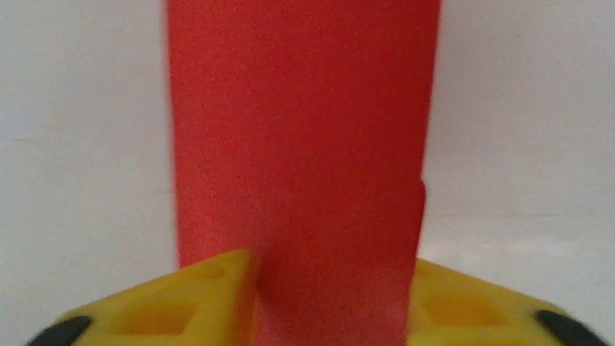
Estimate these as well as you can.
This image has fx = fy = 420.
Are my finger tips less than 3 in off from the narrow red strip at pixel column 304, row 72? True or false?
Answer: True.
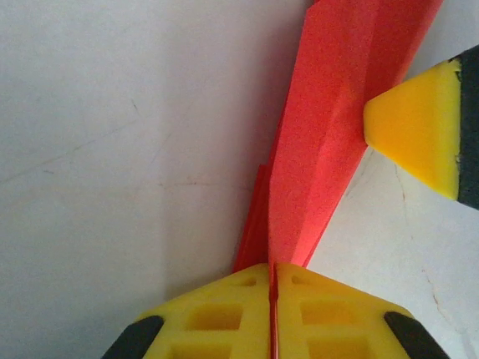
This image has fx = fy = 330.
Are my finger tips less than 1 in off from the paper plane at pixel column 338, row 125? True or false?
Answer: False.
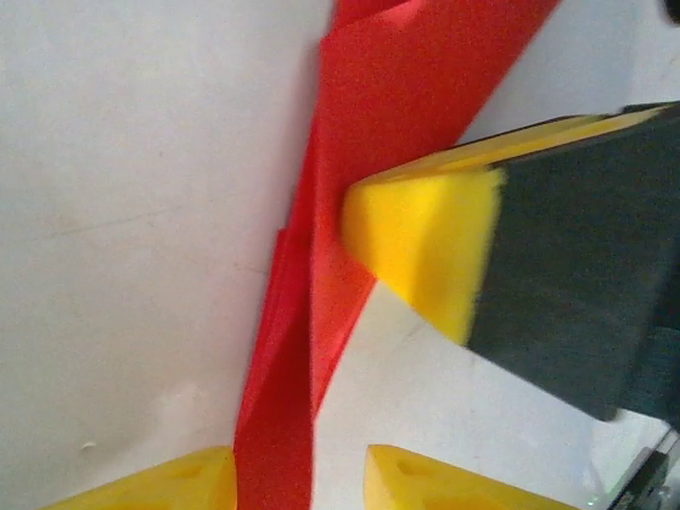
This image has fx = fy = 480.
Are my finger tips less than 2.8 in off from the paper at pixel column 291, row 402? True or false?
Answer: True.
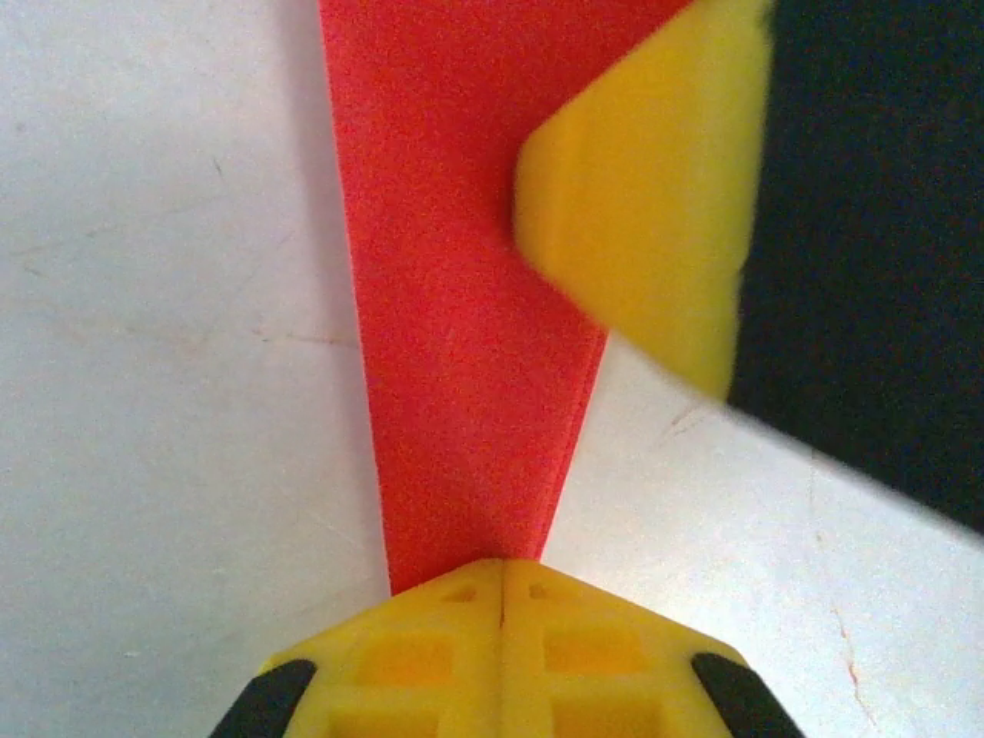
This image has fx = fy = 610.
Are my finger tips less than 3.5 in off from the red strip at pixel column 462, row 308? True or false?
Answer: True.
